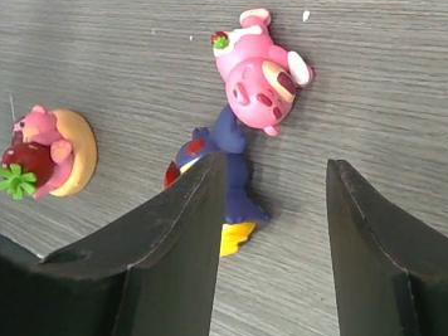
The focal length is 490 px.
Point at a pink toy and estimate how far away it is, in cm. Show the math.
Location: (262, 73)
Edge pixels: (228, 31), (288, 112)
Size in the image = √((288 − 228)² + (112 − 31)²) = 101 px
Physical size ≈ 5.0 cm
Depth = focal length × physical size ÷ size in the image = 490 × 5.0 ÷ 101 = 24.3 cm
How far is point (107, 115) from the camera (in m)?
0.334
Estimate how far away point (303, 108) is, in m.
0.250
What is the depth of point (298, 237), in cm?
24.3
